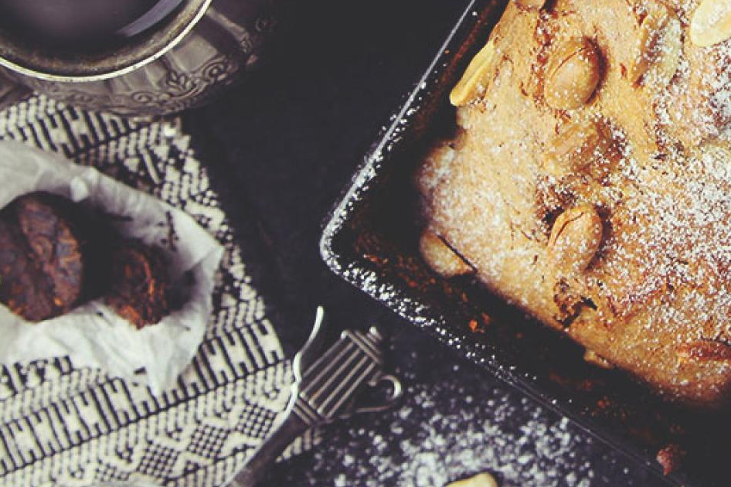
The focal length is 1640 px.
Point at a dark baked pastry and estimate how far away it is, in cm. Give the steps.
Position in the image: (38, 255)
Edge pixels: (34, 194), (42, 319)
Span in the image = sqrt((42 - 34)^2 + (319 - 194)^2) = 125 px
Real span: about 2.9 cm
Distance from the camera = focal length * real span / span in the image = 1640 * 2.9 / 125 = 38.0 cm
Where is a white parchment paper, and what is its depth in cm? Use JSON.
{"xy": [92, 318], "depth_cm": 39.3}
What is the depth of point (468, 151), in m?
0.35
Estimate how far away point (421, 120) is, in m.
0.35
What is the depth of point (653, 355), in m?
0.35
